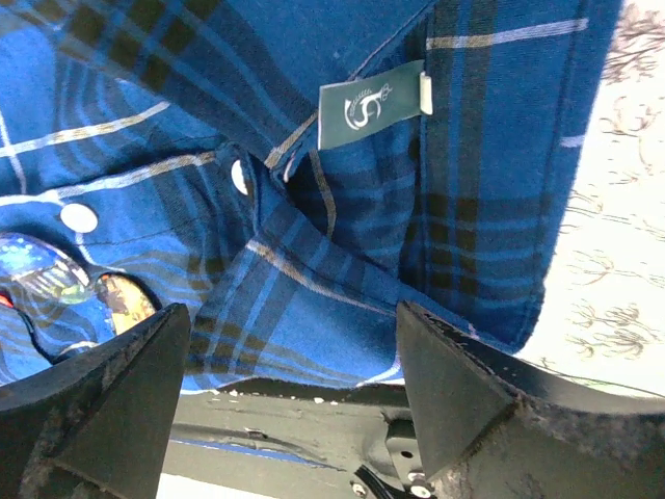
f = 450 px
is the camera less than 20 centimeters away from the dark green tag at 370,102
Return a boolean.
True
is the camera less than 29 centimeters away from the brooch at 41,266
Return a boolean.
True
is the camera less than 4 centimeters away from point 28,402
Return a boolean.
False
is the camera less than 6 centimeters away from point 613,192
Return a boolean.
False
